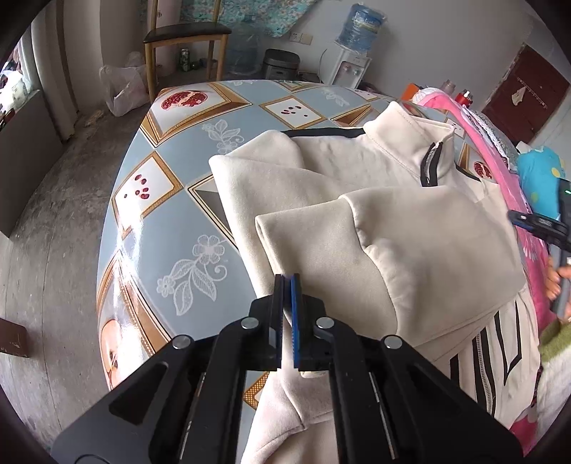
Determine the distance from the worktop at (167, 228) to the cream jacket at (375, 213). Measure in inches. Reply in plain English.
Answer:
The distance from the worktop at (167, 228) to the cream jacket at (375, 213) is 6.3 inches.
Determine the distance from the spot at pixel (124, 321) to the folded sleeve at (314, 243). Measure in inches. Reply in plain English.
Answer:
The distance from the spot at pixel (124, 321) to the folded sleeve at (314, 243) is 5.6 inches.
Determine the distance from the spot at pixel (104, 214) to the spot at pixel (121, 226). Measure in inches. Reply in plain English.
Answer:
The distance from the spot at pixel (104, 214) to the spot at pixel (121, 226) is 27.1 inches.
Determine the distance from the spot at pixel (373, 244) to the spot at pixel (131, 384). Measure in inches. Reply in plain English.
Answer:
The distance from the spot at pixel (373, 244) to the spot at pixel (131, 384) is 6.4 inches.
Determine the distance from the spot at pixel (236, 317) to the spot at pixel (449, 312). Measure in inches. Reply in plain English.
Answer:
The distance from the spot at pixel (236, 317) to the spot at pixel (449, 312) is 6.8 inches.
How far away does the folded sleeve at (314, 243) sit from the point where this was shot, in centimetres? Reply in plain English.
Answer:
From the lens, the folded sleeve at (314, 243) is about 14.2 centimetres away.
